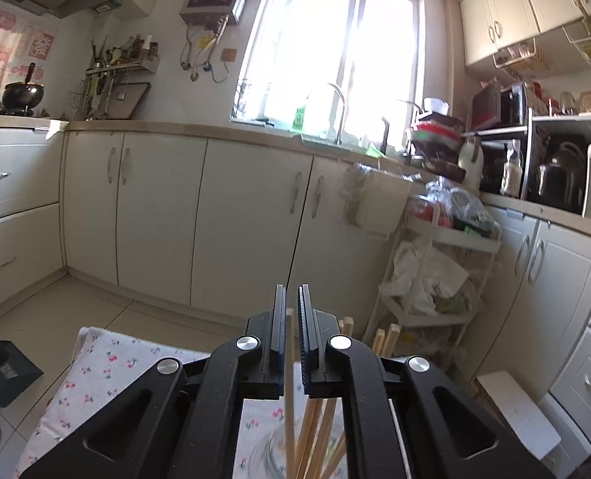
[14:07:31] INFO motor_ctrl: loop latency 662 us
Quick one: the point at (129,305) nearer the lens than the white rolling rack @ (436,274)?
no

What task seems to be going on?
Picking up a wooden stick

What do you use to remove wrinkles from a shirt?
An iron or a steamer

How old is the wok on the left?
I can't tell the wok's age from a photo.

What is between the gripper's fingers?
A thin, light wooden stick is between the fingers.

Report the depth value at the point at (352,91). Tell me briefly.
Roughly 1.344m.

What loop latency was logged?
The logged loop latency was 662 us.

